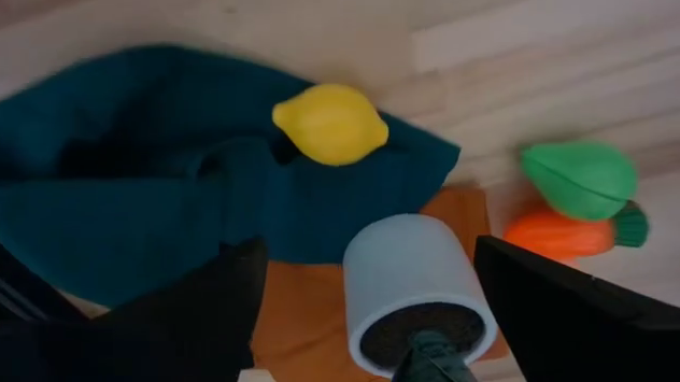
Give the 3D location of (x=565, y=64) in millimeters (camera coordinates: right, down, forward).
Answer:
(129, -73, 198)

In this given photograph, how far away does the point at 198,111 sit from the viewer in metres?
0.195

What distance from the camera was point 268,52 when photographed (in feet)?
0.622

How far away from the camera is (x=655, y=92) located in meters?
0.208

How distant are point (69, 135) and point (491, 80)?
226mm

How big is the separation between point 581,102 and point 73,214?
296 mm

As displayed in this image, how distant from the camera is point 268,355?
30.8cm

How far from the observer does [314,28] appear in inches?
7.23

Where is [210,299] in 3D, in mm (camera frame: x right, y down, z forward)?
(-26, 22, 70)

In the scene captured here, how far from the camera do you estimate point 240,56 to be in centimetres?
19.0

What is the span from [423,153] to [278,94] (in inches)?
3.78

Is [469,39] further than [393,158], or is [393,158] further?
[393,158]

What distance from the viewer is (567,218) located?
8.93 inches

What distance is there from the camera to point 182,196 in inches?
8.16

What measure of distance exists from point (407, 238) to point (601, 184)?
112 mm

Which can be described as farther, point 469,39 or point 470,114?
point 470,114

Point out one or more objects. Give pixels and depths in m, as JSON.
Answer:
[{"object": "white pot", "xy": [419, 287], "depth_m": 0.193}, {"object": "teal cloth", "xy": [123, 191], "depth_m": 0.189}, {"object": "yellow lemon", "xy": [330, 124], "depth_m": 0.176}]
